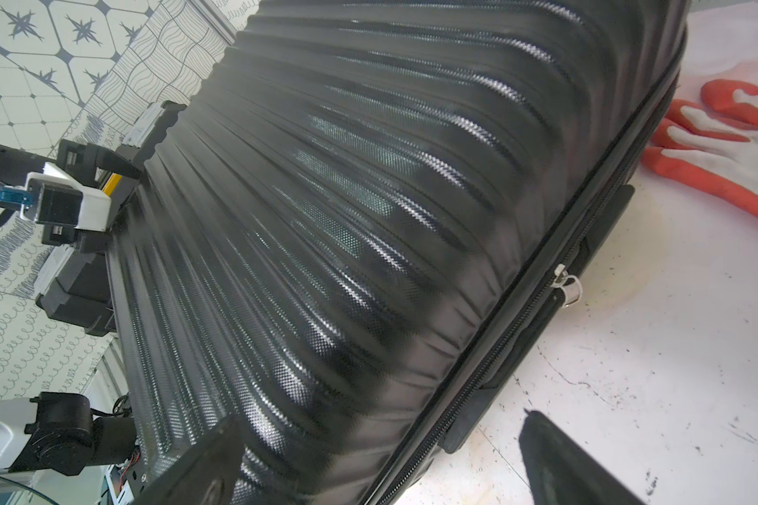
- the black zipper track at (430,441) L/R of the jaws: Right
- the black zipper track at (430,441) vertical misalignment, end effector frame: Down: 7.9 centimetres
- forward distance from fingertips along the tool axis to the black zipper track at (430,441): 5.2 centimetres
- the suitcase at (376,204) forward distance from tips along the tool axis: 5.4 centimetres
